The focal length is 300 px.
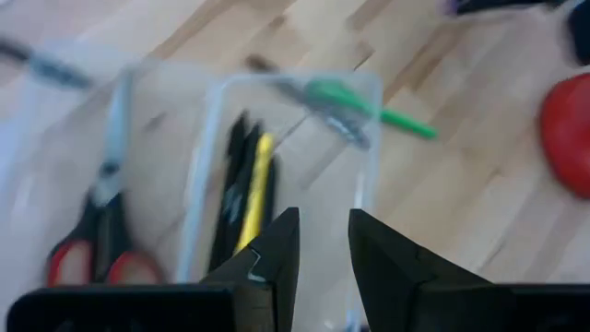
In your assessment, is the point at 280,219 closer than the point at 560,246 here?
Yes

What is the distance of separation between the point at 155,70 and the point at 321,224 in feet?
0.637

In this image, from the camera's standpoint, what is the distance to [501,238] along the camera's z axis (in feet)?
1.001

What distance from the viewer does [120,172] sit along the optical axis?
23.3cm

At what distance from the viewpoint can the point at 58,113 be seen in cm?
23.0

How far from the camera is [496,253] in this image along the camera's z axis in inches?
11.86

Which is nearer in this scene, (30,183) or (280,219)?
(280,219)

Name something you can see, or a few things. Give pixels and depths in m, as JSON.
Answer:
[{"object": "yellow pen", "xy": [255, 188], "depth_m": 0.243}]

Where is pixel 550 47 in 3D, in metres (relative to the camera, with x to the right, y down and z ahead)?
(0.313, -0.150, 0.365)

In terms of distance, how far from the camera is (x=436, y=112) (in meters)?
0.310

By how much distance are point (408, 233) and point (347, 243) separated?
63 millimetres

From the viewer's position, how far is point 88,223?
219 millimetres

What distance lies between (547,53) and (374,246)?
43.5 cm

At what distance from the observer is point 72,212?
0.222m

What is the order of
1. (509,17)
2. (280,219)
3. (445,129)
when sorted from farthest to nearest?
(509,17)
(445,129)
(280,219)

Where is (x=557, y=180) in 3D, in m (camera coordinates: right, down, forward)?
(0.295, 0.013, 0.335)

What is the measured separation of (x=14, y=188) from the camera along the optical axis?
21.6 centimetres

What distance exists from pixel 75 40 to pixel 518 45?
46.1 cm
